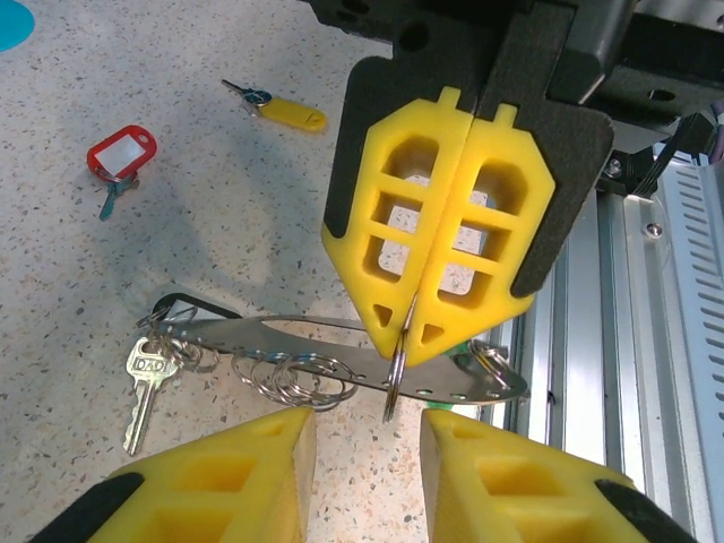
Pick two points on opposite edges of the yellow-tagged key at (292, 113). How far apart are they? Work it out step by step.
Actual size ≈ 6.5 cm
Edges: (239, 95), (325, 125)
Size in the image = √((325 - 239)² + (125 - 95)²) = 91 px
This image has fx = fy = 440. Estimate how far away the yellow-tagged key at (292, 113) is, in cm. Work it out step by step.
Distance = focal length × actual size / size in the image = 440 × 6.5 / 91 = 31.4 cm
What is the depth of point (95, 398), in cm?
19.5
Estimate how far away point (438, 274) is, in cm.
9.8
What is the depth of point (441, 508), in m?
0.072
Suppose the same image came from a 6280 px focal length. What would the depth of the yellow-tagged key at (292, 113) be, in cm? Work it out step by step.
Distance = focal length × actual size / size in the image = 6280 × 6.5 / 91 = 448.6 cm
